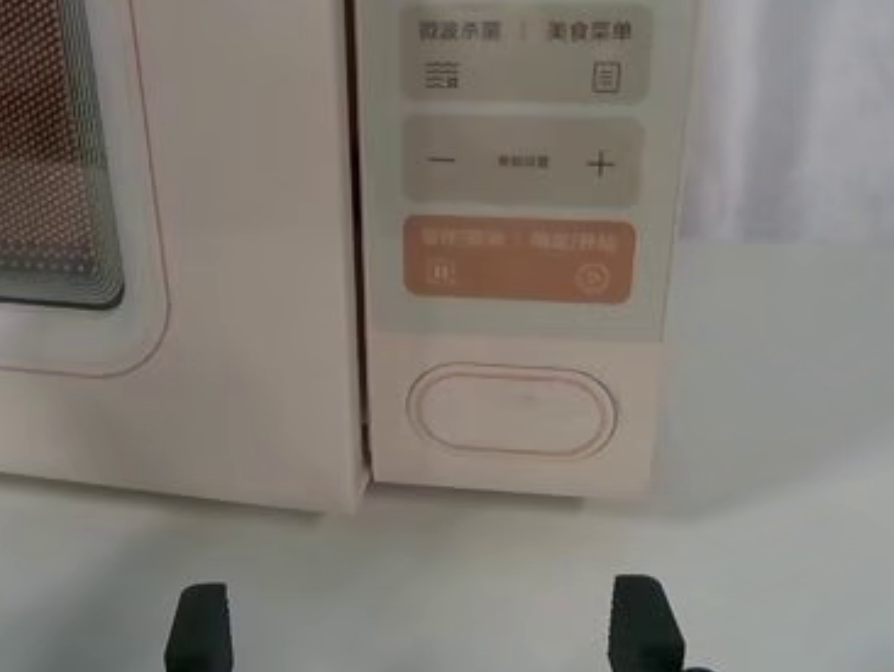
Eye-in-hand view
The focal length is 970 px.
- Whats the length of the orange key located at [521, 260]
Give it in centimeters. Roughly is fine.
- 6 centimeters
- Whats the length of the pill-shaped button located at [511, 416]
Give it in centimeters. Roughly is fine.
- 6 centimeters
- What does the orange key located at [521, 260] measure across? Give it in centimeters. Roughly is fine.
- 2 centimeters
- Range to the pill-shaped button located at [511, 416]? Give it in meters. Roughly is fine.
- 0.27 meters
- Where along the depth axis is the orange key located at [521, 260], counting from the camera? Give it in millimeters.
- 248 millimeters
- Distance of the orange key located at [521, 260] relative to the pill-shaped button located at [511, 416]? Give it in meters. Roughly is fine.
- 0.05 meters
